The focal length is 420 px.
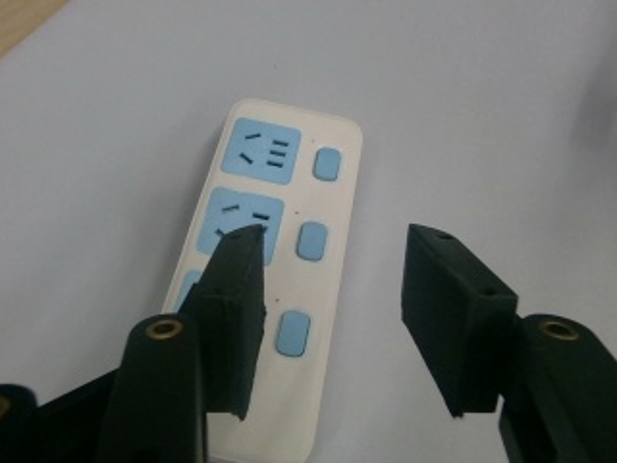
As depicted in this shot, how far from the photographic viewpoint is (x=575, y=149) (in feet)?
0.87

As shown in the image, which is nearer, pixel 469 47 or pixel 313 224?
pixel 313 224

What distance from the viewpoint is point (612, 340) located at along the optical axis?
0.22 m

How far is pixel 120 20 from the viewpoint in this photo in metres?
0.27

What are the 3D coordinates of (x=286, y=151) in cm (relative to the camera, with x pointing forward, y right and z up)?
(20.7, -1.1, 4.0)

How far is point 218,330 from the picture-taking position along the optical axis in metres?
0.07

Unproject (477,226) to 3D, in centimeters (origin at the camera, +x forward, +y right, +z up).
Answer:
(23.6, 9.4, 0.3)

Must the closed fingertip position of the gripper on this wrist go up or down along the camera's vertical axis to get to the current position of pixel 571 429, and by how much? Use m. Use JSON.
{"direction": "down", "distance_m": 0.016}

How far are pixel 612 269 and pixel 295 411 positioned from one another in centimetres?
19.4

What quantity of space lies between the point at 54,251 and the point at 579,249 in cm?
28.0

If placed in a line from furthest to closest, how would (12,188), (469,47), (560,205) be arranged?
(469,47) → (560,205) → (12,188)

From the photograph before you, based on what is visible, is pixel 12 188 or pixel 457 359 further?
pixel 12 188

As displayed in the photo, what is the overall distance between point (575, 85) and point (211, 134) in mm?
246

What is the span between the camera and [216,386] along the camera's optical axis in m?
0.08

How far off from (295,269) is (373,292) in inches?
2.00

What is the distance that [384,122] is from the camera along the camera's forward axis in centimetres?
25.8

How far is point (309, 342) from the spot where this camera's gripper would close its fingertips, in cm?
6.9

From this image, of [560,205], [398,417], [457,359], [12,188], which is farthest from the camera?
[560,205]

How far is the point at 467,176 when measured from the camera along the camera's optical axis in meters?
0.25

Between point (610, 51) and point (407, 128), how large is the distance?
177 millimetres

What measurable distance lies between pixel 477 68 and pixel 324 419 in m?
0.24

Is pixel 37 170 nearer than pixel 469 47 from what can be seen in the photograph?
Yes

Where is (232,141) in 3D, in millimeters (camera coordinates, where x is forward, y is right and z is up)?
(206, -38, 44)

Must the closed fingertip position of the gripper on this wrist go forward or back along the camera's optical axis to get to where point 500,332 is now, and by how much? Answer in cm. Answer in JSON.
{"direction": "back", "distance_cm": 4.2}

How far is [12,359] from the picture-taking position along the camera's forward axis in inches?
7.18

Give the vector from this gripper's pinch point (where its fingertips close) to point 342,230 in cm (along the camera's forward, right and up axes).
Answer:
(8.0, 0.9, 0.8)

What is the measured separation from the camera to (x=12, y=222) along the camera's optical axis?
208mm
